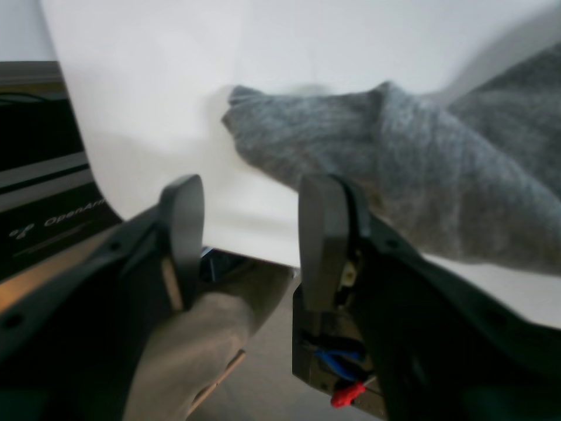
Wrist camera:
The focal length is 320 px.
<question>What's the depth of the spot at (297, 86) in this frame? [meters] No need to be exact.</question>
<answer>0.15 m</answer>
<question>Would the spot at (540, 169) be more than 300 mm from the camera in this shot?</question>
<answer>no</answer>
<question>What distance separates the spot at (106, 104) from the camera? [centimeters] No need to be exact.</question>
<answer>21 cm</answer>
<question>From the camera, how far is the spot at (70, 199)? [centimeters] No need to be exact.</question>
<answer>98 cm</answer>
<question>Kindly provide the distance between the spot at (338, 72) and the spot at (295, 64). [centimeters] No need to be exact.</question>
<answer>2 cm</answer>
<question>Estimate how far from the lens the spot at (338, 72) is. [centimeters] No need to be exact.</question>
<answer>14 cm</answer>
